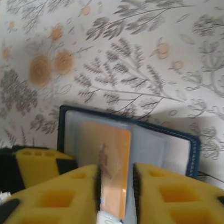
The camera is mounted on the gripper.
The camera depth at the orange card at (113,146) is 202 mm.
Counting only the direction the gripper points, the holder at (190,152) is ahead of the jaw tips by 61 mm.
Seen from the wrist camera, the orange card at (113,146) is offset from the fingertips by 2 mm left.
